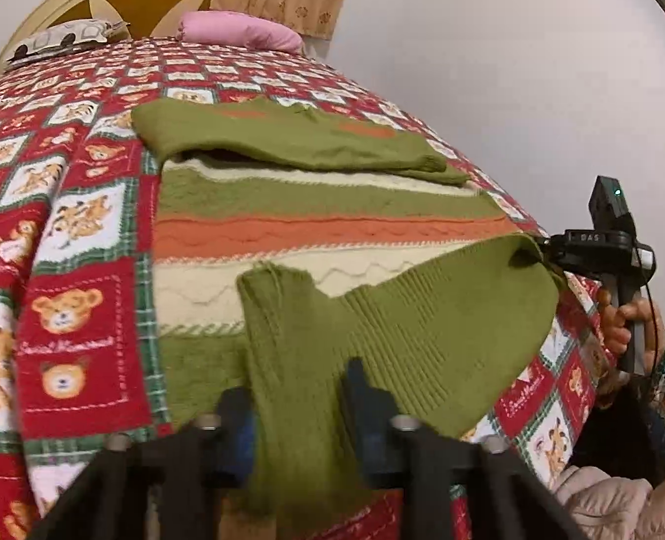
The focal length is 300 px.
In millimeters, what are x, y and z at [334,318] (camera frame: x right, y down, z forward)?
(1, 23, 141)

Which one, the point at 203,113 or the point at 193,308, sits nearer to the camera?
the point at 193,308

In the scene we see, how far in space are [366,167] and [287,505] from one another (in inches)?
11.47

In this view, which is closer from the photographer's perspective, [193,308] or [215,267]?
[193,308]

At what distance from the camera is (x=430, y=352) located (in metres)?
0.15

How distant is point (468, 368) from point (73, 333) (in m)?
0.21

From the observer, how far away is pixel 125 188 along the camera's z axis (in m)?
0.18

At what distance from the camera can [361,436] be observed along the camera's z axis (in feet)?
0.25

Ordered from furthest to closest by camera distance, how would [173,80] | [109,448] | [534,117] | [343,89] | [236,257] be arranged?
[534,117] > [343,89] > [173,80] > [236,257] > [109,448]

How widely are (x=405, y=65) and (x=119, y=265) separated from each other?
2203 mm

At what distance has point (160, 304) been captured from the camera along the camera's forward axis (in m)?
0.12

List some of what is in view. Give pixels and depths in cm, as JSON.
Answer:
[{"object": "red teddy-bear patchwork bedspread", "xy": [64, 328], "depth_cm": 10.1}, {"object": "folded green sleeves", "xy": [286, 140], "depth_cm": 27.6}]

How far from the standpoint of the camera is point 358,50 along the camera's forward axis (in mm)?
1711

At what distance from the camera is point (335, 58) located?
5.565 feet

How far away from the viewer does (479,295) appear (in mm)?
199

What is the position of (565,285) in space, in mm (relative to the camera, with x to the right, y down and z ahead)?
(288, 13, 290)

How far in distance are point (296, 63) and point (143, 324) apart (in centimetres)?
108.4

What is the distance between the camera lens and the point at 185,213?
16.3 cm
